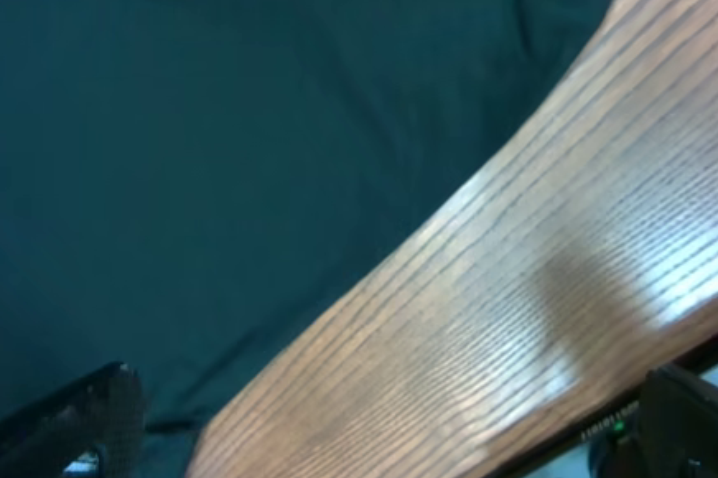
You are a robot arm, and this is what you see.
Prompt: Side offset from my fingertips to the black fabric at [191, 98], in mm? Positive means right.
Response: -128

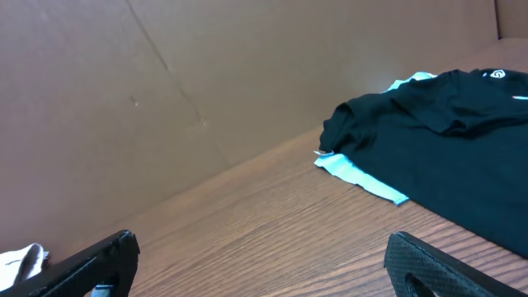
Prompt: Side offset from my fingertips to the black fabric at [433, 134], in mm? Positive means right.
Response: +234

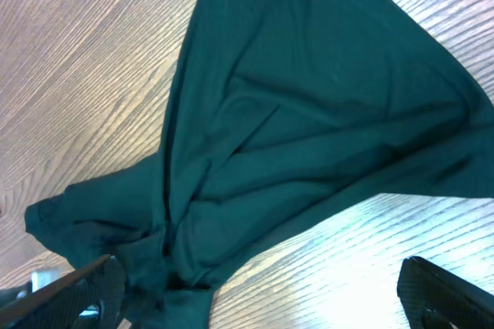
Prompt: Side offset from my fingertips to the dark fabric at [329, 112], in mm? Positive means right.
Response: +72

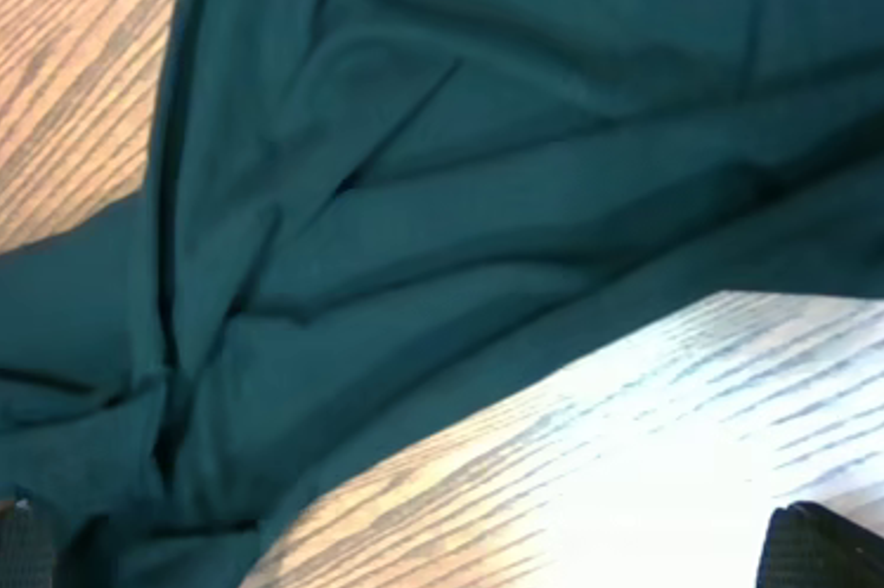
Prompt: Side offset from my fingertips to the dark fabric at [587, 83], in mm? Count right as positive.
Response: +72

